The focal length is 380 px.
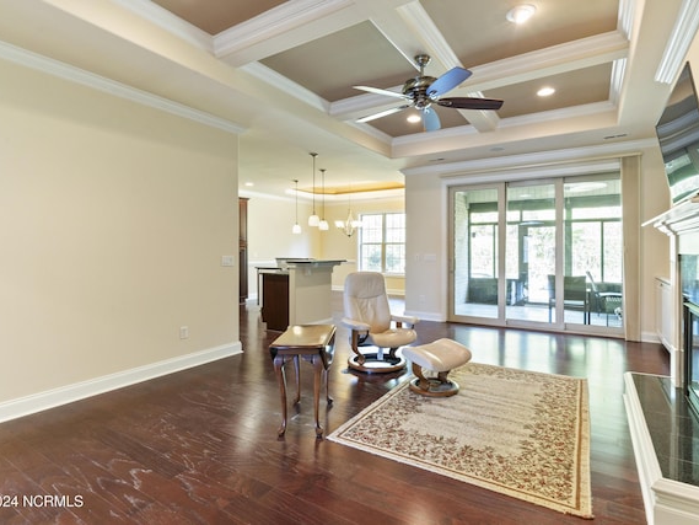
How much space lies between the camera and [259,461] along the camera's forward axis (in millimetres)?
2278

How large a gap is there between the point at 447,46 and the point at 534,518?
344 cm

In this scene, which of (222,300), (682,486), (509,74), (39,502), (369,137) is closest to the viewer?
(682,486)

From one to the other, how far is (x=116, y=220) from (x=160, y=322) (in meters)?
1.08

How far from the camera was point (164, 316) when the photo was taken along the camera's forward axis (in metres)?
3.98

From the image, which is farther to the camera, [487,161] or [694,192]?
[487,161]

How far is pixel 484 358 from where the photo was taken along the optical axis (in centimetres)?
431

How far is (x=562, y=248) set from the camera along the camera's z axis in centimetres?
568

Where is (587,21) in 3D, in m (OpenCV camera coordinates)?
(1.90, -1.92, 2.94)

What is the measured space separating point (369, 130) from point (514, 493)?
16.0ft

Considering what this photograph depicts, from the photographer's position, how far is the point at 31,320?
10.1ft

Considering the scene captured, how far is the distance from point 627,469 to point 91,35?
4.41m

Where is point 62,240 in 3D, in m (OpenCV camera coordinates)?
(-2.36, -0.18, 3.25)

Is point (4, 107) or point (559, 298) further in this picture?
point (559, 298)

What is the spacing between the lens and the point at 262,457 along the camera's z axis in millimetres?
2317

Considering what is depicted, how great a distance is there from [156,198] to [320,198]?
776 centimetres

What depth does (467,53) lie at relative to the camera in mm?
3453

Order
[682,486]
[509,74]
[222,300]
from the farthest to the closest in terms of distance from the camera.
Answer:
1. [222,300]
2. [509,74]
3. [682,486]

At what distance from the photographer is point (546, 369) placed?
386cm

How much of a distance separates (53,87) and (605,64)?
194 inches

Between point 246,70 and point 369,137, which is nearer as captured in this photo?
point 246,70

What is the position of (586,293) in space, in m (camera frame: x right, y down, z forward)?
(3.58, 0.46, 5.57)

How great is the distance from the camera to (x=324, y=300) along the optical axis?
6708mm
